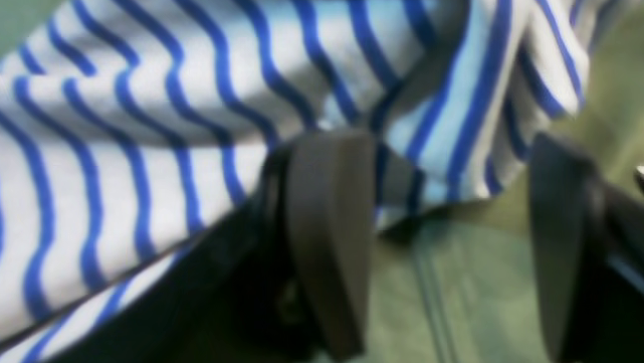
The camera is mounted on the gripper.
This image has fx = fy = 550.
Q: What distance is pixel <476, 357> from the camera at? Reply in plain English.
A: Roughly 8 inches from the viewpoint.
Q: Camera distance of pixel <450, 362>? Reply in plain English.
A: 8 inches, roughly.
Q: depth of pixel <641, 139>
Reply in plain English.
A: 9 inches or so.
